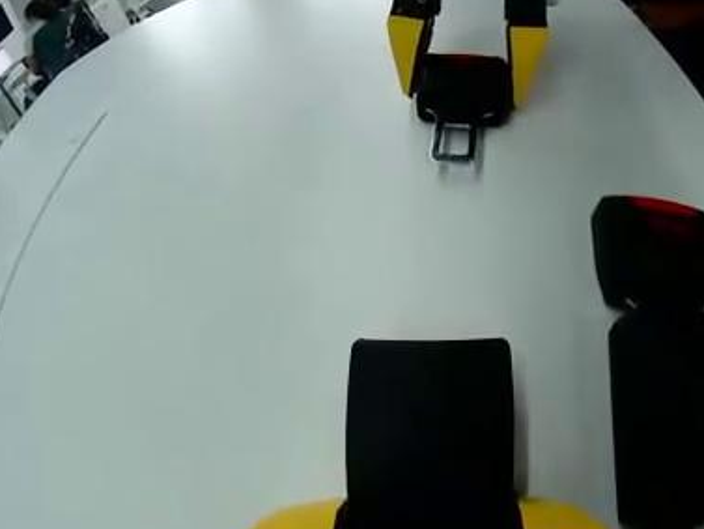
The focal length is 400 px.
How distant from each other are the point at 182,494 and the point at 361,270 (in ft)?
0.408

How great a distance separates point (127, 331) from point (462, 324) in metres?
0.168

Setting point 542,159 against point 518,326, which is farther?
point 542,159

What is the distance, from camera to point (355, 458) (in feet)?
0.319

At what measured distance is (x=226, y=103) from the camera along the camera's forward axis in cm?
27.5

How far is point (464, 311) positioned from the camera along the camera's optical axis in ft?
0.483

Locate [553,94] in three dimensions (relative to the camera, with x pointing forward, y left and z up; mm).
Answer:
(205, -118, 109)

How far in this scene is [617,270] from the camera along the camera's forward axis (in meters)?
0.119

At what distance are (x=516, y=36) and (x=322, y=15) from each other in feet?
0.774

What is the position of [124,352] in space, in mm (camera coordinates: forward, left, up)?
(180, 121, -41)

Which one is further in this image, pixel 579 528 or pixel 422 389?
pixel 422 389

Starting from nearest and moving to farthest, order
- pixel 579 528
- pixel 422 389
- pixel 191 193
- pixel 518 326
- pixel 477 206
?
1. pixel 579 528
2. pixel 422 389
3. pixel 518 326
4. pixel 477 206
5. pixel 191 193

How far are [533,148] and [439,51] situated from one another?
4.73 inches

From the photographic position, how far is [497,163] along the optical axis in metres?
0.183

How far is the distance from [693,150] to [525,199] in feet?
0.413

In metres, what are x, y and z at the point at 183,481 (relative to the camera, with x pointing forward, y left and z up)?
(0.138, 0.075, -0.086)

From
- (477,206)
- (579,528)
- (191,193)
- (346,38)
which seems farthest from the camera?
(346,38)

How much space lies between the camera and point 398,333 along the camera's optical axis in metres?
0.149

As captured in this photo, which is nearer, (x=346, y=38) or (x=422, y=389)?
(x=422, y=389)

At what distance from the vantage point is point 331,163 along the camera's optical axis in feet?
0.681

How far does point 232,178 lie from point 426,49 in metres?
0.132

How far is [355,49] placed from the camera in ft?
0.905

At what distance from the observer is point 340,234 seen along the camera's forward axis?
181 mm
